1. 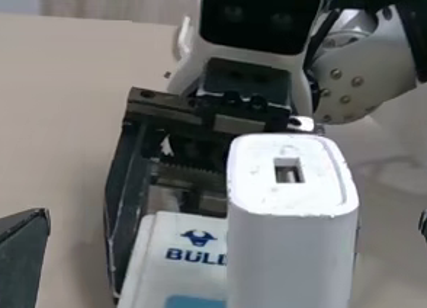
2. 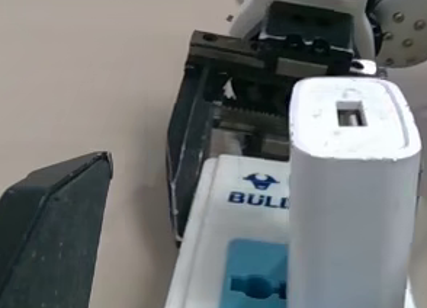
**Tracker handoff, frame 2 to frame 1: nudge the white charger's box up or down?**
Down

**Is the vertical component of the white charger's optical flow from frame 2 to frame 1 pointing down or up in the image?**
Down

